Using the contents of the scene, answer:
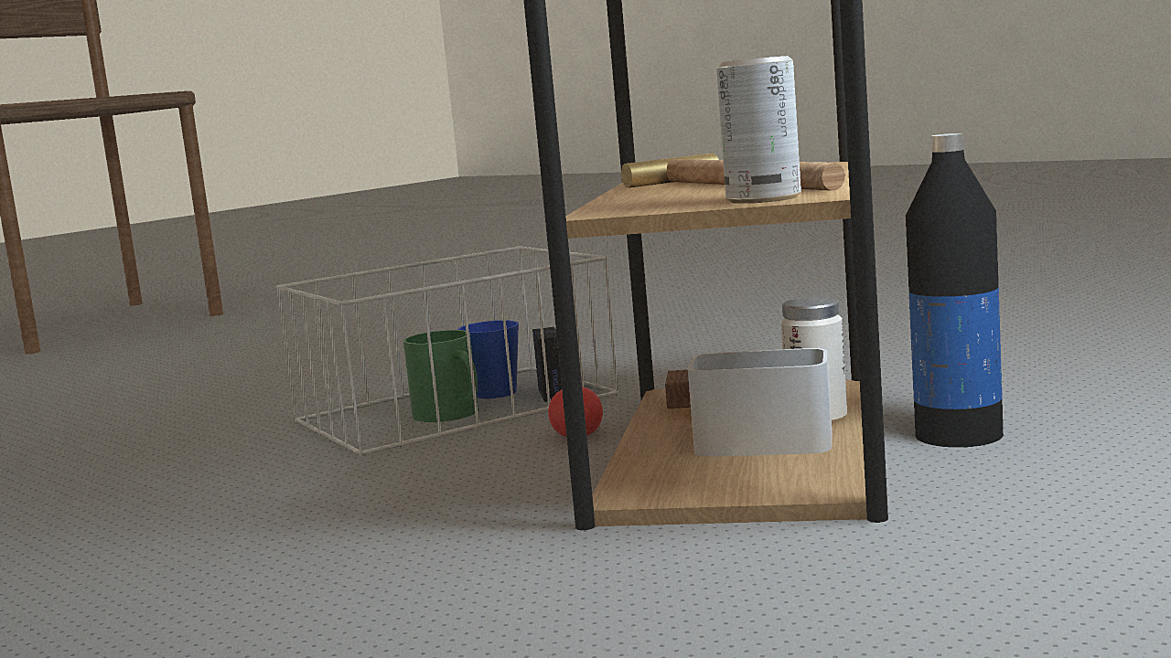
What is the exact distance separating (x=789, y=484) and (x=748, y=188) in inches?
10.94

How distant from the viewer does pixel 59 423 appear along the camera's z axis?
175.9 centimetres

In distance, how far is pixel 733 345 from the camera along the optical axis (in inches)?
73.01

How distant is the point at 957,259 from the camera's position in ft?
4.06

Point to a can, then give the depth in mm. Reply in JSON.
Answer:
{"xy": [758, 130], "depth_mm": 1074}

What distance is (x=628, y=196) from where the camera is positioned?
128.1 centimetres

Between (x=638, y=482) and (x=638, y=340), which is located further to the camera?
(x=638, y=340)

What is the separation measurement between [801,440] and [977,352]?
197 mm

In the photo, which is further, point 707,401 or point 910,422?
point 910,422

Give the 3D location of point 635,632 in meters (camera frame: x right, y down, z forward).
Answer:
(0.036, 0.220, 0.913)

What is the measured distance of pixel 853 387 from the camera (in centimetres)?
148.7

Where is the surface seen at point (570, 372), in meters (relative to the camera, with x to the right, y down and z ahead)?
(-0.013, 0.038, 1.108)

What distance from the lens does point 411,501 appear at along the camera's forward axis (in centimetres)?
126.6

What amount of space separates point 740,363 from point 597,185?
394.7cm

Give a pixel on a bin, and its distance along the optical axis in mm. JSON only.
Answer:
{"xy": [760, 402], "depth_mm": 1247}

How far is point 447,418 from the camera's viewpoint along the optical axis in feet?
5.15

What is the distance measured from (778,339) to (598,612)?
977mm

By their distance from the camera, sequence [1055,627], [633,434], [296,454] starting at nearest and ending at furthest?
[1055,627], [633,434], [296,454]

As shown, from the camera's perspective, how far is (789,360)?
1.31 meters
